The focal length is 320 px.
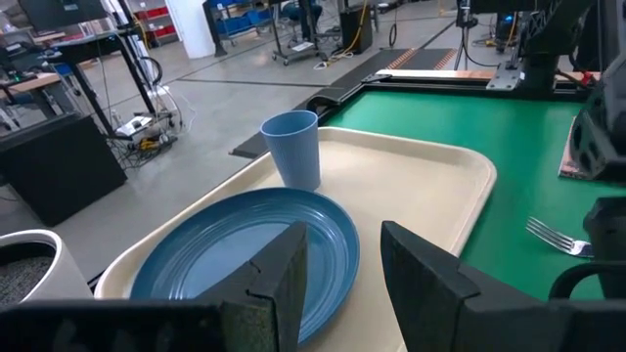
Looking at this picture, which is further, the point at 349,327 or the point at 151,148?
the point at 151,148

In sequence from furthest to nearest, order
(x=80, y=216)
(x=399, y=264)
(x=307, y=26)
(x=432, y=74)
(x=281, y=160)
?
(x=307, y=26)
(x=80, y=216)
(x=432, y=74)
(x=281, y=160)
(x=399, y=264)

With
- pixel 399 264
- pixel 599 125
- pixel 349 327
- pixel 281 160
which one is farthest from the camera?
pixel 281 160

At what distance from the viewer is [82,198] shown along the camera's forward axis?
7.352 feet

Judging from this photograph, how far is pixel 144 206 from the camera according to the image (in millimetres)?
2133

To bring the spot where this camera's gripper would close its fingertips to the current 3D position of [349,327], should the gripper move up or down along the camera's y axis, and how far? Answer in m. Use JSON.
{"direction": "down", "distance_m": 0.121}

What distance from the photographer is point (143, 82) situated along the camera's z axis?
2.982 metres

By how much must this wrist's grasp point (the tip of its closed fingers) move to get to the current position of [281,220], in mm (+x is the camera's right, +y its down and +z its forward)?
(-56, 37, 317)

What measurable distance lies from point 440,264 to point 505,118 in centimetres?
63.2

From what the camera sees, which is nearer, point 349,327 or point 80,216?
point 349,327

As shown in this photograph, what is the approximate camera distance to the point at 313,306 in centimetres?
31.6

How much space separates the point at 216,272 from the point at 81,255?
6.300ft

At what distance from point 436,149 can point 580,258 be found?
9.26 inches

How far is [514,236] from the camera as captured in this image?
0.361 meters

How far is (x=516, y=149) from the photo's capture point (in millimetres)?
506

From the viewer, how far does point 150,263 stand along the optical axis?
14.15 inches

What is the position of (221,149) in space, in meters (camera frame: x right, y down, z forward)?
(-0.790, -0.249, 2.659)

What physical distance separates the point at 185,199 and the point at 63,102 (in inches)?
51.95

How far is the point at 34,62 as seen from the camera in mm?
2285

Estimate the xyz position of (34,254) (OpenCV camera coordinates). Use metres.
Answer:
(-0.231, 0.063, 0.258)

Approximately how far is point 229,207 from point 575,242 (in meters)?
0.413

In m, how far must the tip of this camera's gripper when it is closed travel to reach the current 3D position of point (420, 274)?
0.039

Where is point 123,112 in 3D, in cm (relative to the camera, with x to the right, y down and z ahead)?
(-209.1, -71.8, 342.5)

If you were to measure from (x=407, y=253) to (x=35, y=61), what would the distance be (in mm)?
3152

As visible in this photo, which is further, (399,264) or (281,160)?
(281,160)

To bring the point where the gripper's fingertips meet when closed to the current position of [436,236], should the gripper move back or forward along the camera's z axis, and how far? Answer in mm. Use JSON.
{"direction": "forward", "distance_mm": 266}

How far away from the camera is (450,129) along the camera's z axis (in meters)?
0.593
